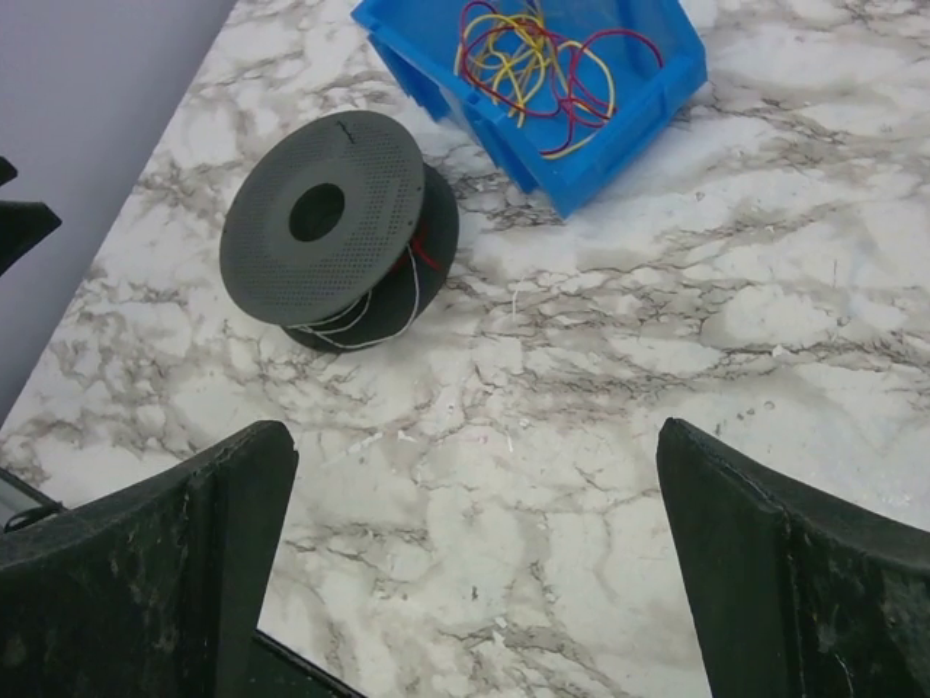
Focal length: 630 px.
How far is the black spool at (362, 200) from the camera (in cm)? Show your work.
Actual size ≈ 18.5 cm
Endpoints: (285, 329), (405, 130)
Size in the image = √((405 - 285)² + (329 - 130)²) = 232 px
Distance from the camera = focal length × actual size / size in the image = 630 × 18.5 / 232 = 50.2 cm
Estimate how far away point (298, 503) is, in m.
0.506
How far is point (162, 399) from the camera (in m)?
0.604
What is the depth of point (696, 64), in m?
0.451
